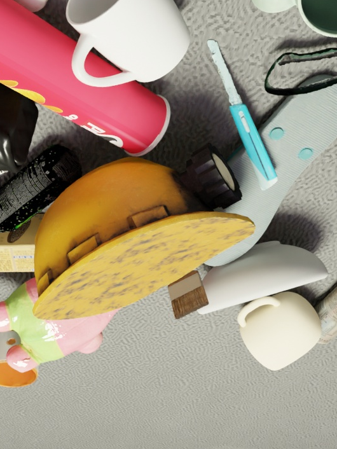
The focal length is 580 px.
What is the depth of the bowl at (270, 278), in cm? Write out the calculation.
Edge pixels: (197, 310), (328, 272)
Actual size ≈ 18.1 cm
Apparent size = √((328 - 197)² + (310 - 272)²) = 136 px
Depth = focal length · actual size / apparent size = 580 · 18.1 / 136 = 77.2 cm
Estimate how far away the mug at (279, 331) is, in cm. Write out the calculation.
Edge pixels: (246, 348), (313, 307)
Actual size ≈ 11.8 cm
Apparent size = √((313 - 246)² + (348 - 307)²) = 79 px
Depth = focal length · actual size / apparent size = 580 · 11.8 / 79 = 86.6 cm
